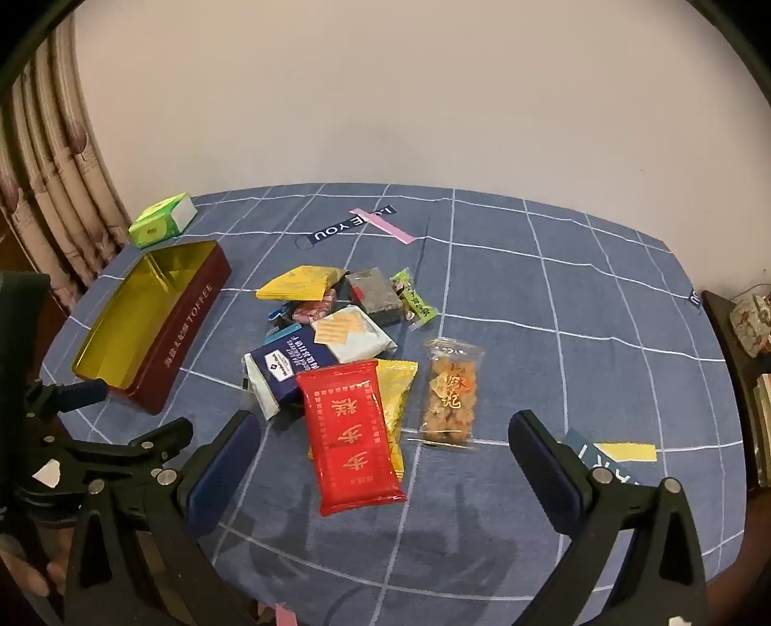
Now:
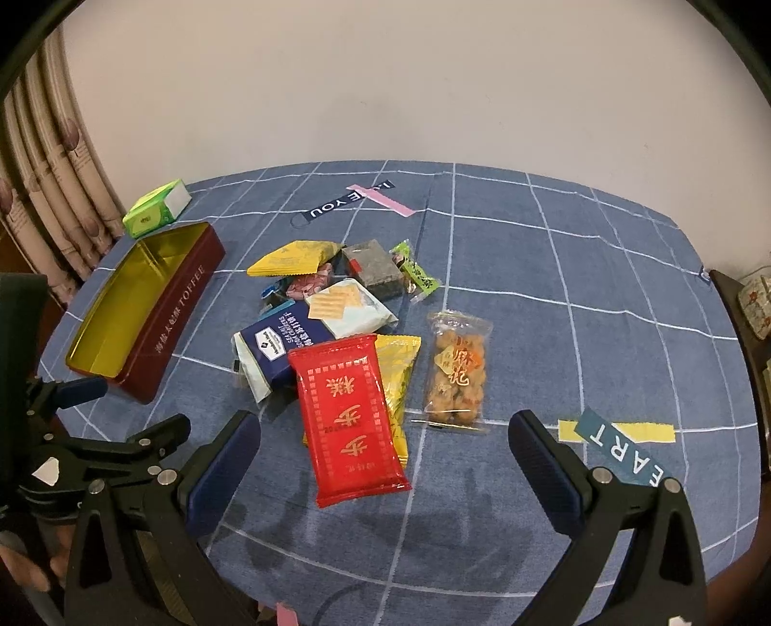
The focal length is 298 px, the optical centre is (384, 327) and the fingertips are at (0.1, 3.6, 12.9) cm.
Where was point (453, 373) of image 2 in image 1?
[446, 396]
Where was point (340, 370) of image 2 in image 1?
[344, 392]
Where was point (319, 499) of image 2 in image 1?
[322, 508]
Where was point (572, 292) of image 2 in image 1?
[561, 319]
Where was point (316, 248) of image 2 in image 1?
[321, 275]
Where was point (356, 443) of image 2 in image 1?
[358, 458]
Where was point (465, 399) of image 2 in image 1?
[456, 420]
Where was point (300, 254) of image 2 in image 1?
[307, 279]
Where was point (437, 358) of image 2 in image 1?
[432, 382]
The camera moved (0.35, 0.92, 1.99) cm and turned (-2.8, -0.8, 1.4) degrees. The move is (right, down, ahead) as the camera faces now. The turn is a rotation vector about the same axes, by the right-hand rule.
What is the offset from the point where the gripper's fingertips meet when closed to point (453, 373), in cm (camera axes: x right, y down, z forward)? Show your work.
In image 1: (446, 396)
Lens distortion: small
Corrected for the turn = (446, 396) rotated by (2.8, 0.8, -1.4) degrees = (451, 379)
Parallax in y = 379 − 373 = 6 px, too small to triangulate
Estimated depth ≈ 20.4 cm
Right of the camera = (x − centre x) × depth ÷ focal length = (453 − 384) × 20.4 ÷ 298 = 4.7 cm
Down from the camera = (y − centre y) × depth ÷ focal length = (373 − 327) × 20.4 ÷ 298 = 3.1 cm
Offset = (right, down, depth) − fingertips = (4.7, 3.1, 20.4) − (0.1, 3.6, 12.9) = (4.6, -0.5, 7.5) cm
Between the fingers? no
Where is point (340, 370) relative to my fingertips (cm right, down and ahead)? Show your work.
In image 1: (344, 392)
Lens distortion: too large to triangulate
Estimated depth ≈ 18.8 cm
Right of the camera = (x − centre x) × depth ÷ focal length = (340 − 384) × 18.8 ÷ 298 = -2.8 cm
Down from the camera = (y − centre y) × depth ÷ focal length = (370 − 327) × 18.8 ÷ 298 = 2.7 cm
Offset = (right, down, depth) − fingertips = (-2.8, 2.7, 18.8) − (0.1, 3.6, 12.9) = (-2.9, -0.9, 5.9) cm
Between the fingers? no
